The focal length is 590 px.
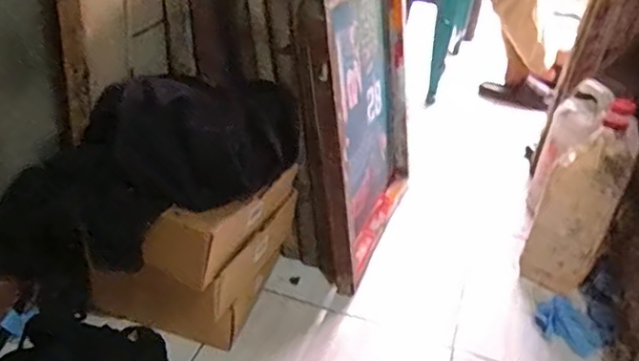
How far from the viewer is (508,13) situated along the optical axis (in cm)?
174.9

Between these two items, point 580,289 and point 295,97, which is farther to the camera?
point 580,289

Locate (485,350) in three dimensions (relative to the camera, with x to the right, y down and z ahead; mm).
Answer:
(288, 295, 1040)

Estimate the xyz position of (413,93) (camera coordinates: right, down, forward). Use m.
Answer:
(0.309, -0.288, 1.960)

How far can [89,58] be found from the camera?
86.7 cm

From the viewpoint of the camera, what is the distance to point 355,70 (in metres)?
1.123

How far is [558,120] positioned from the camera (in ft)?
4.362

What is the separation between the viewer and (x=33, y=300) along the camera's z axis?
966 mm

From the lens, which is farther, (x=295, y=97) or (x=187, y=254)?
(x=295, y=97)

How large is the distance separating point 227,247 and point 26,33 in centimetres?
60.5

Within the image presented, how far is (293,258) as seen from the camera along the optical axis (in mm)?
1151

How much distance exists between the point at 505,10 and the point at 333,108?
102.4 cm

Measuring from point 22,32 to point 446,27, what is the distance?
122.9cm

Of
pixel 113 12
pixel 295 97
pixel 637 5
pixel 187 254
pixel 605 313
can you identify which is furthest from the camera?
pixel 637 5

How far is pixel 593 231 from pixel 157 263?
78.7 cm

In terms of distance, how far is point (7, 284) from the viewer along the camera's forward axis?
97.0 cm

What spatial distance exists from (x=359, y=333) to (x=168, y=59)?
592 millimetres

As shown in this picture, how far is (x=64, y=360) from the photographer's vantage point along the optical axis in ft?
2.888

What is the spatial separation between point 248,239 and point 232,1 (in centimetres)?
42.9

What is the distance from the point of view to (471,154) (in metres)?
1.794

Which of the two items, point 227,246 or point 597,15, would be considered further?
point 597,15

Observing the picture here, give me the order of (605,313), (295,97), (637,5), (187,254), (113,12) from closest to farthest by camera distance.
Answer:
(187,254) < (113,12) < (295,97) < (605,313) < (637,5)

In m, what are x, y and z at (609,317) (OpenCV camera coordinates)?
(0.537, 0.253, 1.119)
